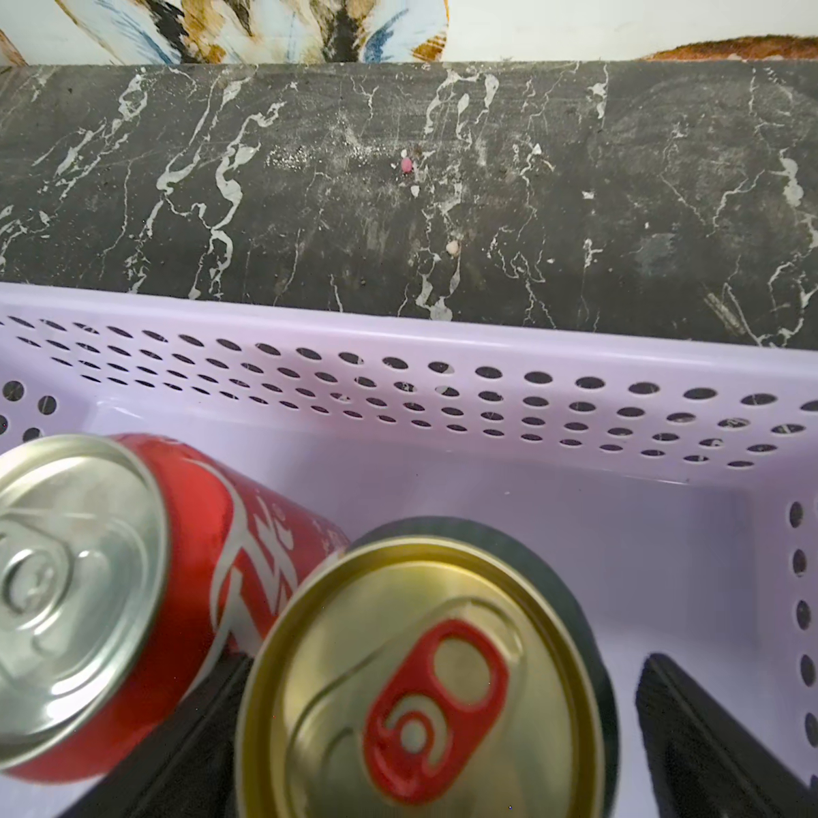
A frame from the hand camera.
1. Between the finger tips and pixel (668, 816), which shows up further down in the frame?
Pixel (668, 816)
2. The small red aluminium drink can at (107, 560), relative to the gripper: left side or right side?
Left
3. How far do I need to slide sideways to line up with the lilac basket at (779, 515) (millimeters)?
115mm right
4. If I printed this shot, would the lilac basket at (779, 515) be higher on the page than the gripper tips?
Yes
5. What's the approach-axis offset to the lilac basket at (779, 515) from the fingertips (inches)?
Around 2.7in
